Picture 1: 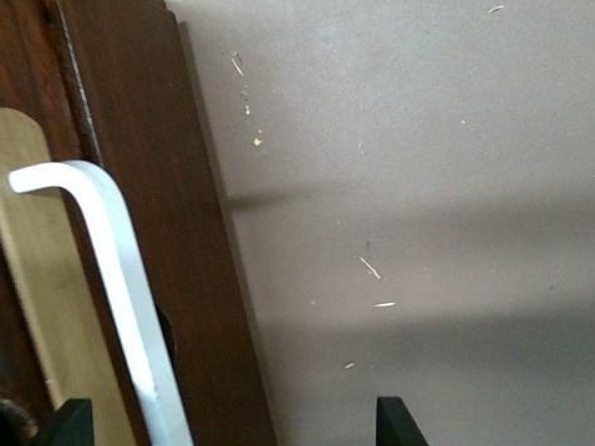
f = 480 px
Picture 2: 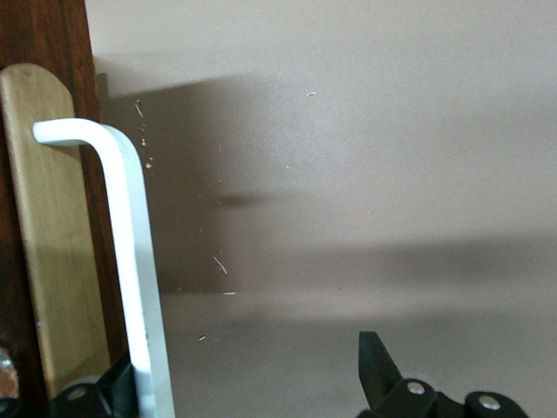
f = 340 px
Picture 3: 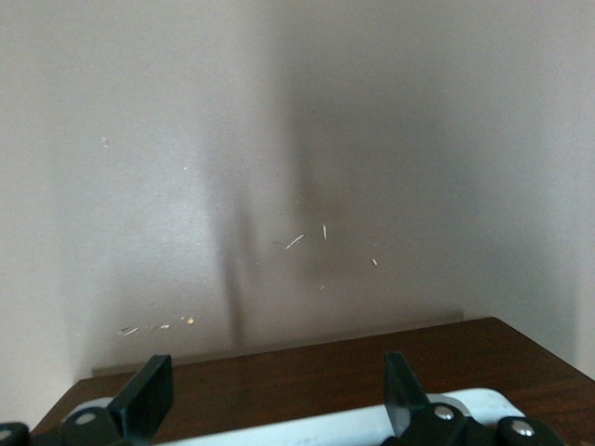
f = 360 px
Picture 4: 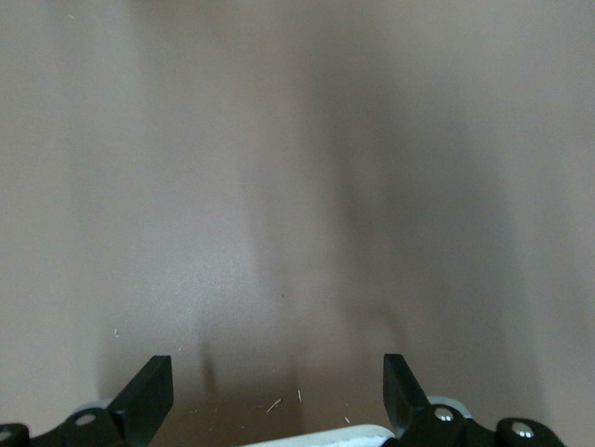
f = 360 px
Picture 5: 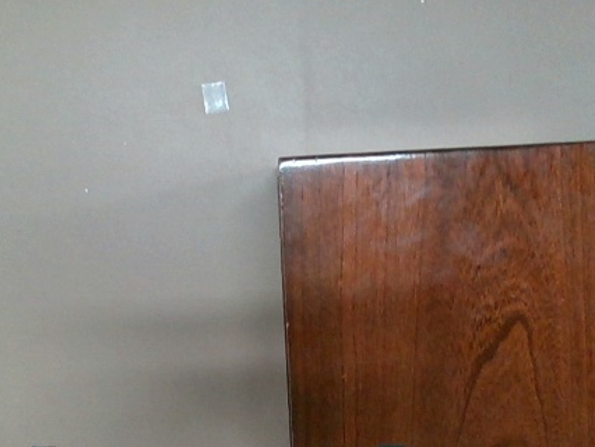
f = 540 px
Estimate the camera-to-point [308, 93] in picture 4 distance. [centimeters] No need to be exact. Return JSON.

{"estimate_cm": 32}

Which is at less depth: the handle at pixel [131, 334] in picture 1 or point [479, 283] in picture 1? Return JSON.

{"estimate": "handle at pixel [131, 334] in picture 1"}

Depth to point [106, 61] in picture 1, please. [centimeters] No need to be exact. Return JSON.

{"estimate_cm": 21}

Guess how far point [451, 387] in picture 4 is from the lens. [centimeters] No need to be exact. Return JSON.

{"estimate_cm": 32}

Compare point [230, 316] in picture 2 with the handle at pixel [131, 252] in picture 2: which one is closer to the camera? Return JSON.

{"estimate": "handle at pixel [131, 252] in picture 2"}

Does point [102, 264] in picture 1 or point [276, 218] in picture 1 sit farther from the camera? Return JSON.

{"estimate": "point [276, 218] in picture 1"}

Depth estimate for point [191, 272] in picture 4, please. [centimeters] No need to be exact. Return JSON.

{"estimate_cm": 31}

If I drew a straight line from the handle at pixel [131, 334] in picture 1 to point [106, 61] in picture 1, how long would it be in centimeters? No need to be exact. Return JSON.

{"estimate_cm": 13}

